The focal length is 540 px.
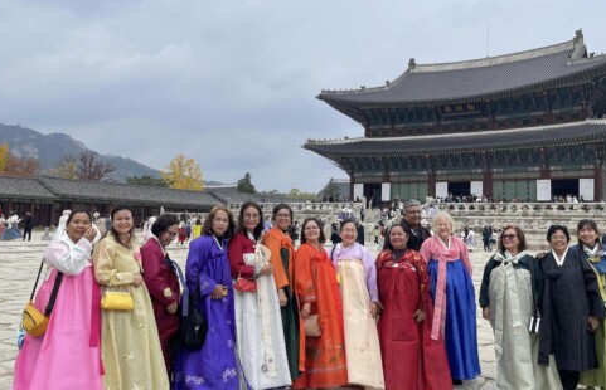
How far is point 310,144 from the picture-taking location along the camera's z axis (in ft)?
132

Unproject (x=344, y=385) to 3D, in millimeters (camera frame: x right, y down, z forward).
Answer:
(390, 1787, 5149)

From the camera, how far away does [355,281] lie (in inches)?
203

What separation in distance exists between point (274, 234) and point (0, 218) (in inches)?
1019

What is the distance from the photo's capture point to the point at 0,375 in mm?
5312

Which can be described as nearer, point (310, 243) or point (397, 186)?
point (310, 243)

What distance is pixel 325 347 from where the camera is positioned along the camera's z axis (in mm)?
4995

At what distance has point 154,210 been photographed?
42.5 metres

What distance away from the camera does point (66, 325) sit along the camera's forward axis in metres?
3.91

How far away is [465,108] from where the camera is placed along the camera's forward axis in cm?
3723

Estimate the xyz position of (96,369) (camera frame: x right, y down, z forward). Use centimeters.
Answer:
(-149, 126, 397)

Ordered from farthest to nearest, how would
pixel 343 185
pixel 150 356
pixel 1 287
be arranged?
pixel 343 185 > pixel 1 287 > pixel 150 356

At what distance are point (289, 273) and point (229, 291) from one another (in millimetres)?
583

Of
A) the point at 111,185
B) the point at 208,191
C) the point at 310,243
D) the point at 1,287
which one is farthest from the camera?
the point at 208,191

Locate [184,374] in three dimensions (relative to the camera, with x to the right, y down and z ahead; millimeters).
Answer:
(-976, 1480, 4539)

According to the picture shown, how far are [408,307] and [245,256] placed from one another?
1.58 metres

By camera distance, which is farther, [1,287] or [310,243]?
[1,287]

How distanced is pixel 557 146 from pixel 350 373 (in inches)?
1189

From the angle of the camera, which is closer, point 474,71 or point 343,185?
point 474,71

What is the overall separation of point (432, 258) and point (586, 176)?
98.1ft

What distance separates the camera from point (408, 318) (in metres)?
4.99

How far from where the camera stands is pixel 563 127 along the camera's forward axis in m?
31.7

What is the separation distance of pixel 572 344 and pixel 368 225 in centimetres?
2585
